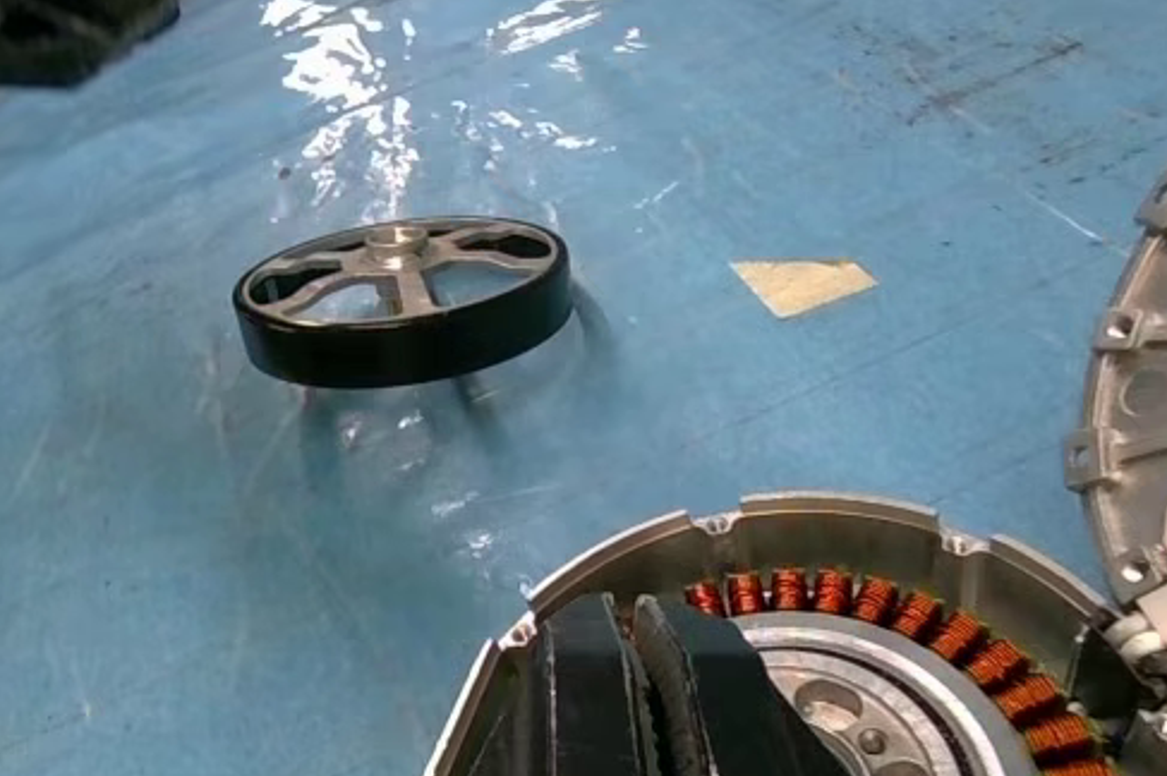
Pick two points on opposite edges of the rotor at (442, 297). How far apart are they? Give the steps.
Physical size ≈ 7.7 cm
Edges: (241, 326), (568, 279)
Apparent size = √((568 - 241)² + (326 - 279)²) = 330 px
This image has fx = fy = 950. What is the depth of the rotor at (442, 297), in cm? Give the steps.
Depth = focal length · physical size / apparent size = 950 · 7.7 / 330 = 22.2 cm
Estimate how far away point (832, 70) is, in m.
0.289
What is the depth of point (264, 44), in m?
0.463
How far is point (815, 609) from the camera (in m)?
0.138
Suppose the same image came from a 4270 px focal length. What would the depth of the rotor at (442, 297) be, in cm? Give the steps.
Depth = focal length · physical size / apparent size = 4270 · 7.7 / 330 = 99.6 cm
